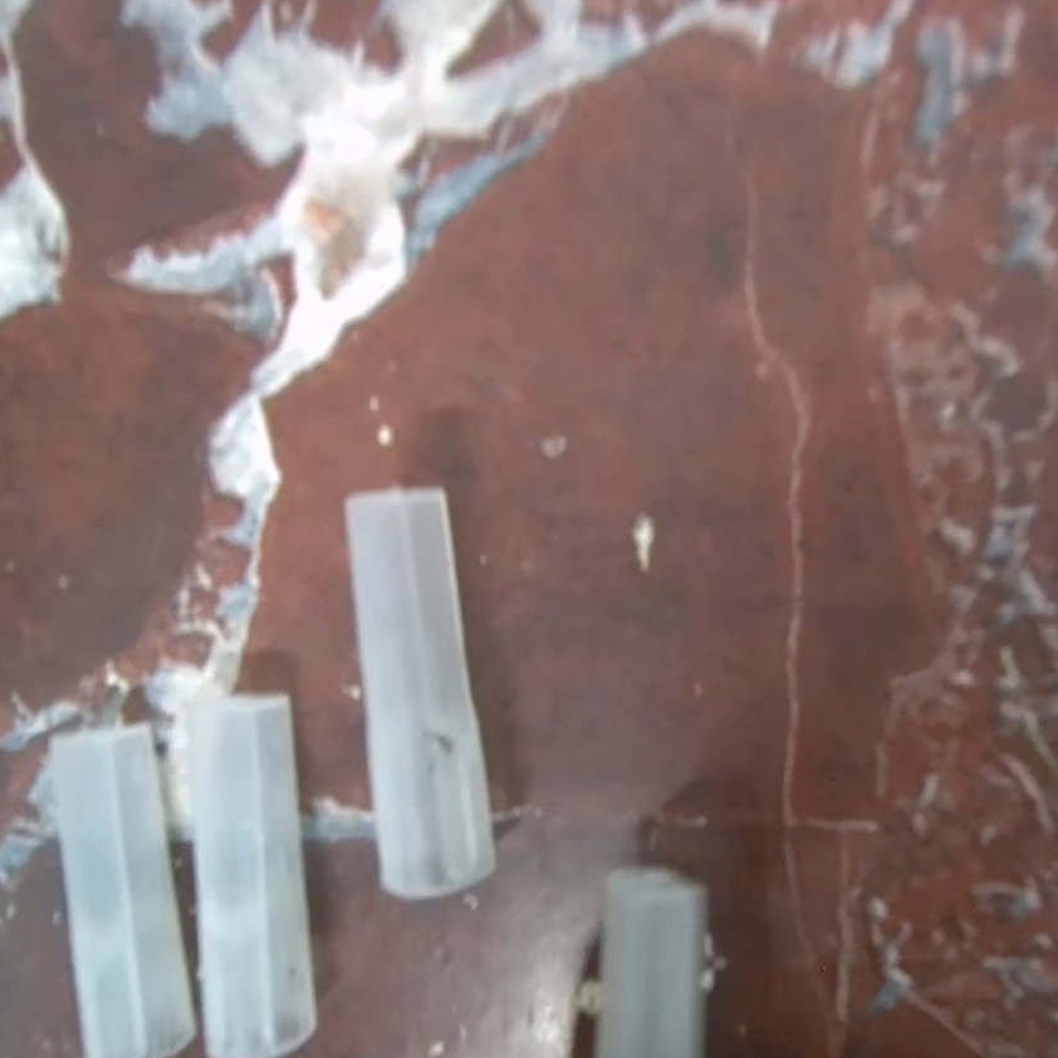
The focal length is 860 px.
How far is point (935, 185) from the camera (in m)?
0.078
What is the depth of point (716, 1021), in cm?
9.7
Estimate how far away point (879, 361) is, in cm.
8.2
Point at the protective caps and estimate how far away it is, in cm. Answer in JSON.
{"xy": [247, 877], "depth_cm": 10.2}
